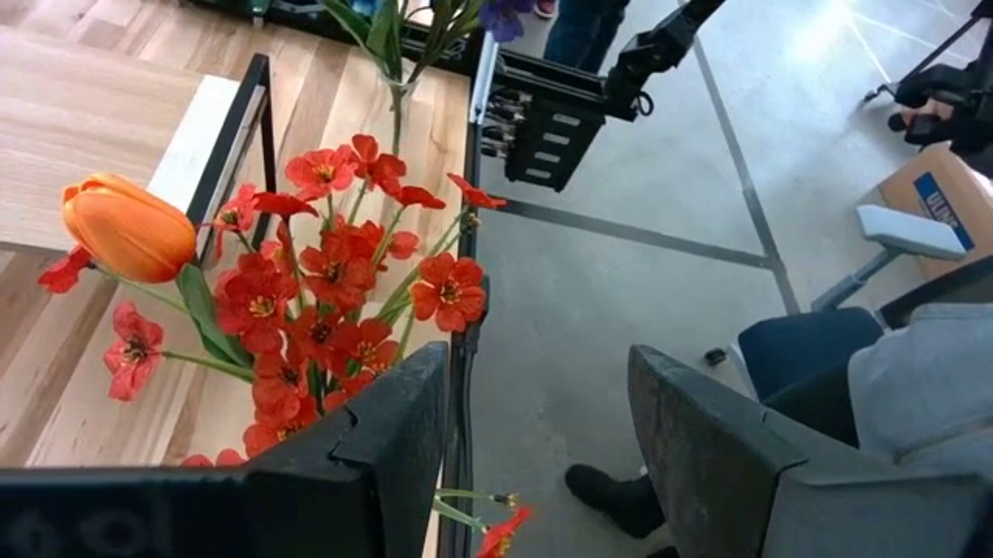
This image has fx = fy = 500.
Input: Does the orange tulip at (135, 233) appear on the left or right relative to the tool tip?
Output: Left
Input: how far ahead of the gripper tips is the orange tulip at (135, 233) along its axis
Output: Approximately 7.6 centimeters
